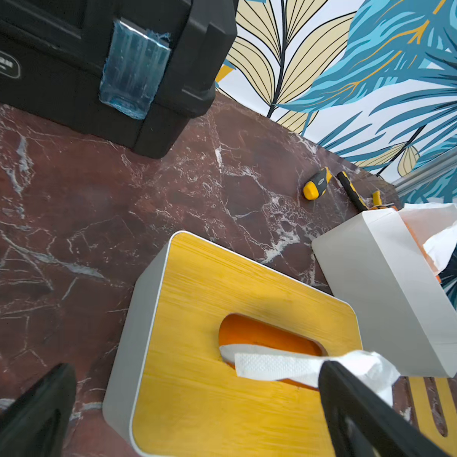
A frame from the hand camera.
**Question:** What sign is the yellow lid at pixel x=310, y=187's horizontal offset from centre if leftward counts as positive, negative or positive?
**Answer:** negative

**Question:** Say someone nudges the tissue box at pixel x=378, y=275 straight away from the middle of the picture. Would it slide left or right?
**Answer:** right

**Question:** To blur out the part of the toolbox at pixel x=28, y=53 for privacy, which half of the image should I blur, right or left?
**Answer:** left

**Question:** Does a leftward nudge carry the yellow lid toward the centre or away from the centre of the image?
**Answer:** toward the centre

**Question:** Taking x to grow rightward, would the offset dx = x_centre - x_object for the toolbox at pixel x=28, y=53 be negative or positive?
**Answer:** positive

